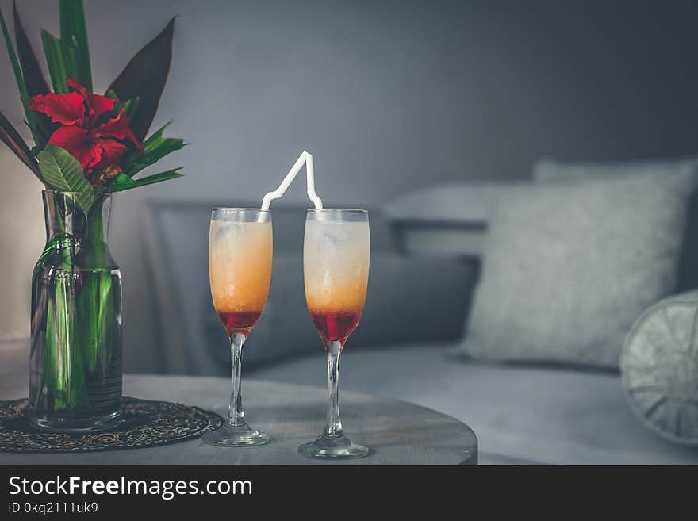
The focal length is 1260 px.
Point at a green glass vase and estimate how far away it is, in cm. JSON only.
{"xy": [74, 319], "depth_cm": 109.8}
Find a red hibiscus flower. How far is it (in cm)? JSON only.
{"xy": [88, 129], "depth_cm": 108.7}
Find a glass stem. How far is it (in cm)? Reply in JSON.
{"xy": [333, 390], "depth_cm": 107.5}
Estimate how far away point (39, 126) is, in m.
1.113
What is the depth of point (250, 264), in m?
1.119
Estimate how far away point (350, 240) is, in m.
1.100
